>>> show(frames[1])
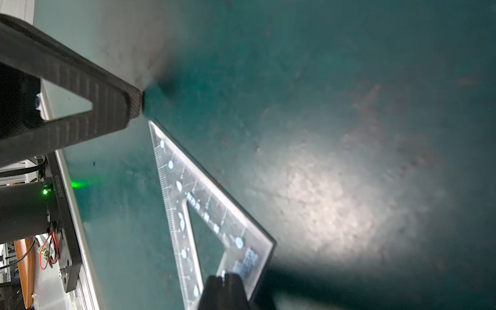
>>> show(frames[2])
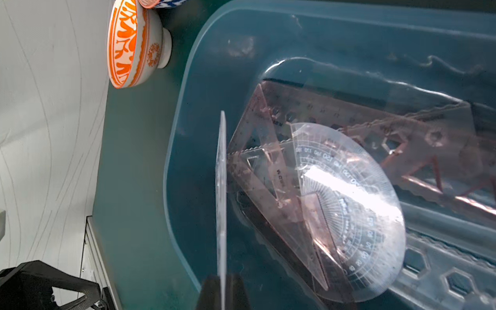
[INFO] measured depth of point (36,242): 589 millimetres
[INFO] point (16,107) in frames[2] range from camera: 457 millimetres
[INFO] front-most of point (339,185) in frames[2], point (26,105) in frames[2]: point (339,185) in frames[2]
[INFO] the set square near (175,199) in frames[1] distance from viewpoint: 129 millimetres
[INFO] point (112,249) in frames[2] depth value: 491 millimetres
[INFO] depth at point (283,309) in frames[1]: 93 millimetres
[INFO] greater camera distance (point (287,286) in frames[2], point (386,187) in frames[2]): point (287,286) in frames[2]
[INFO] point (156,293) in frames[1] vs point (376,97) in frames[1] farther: point (156,293) in frames[1]
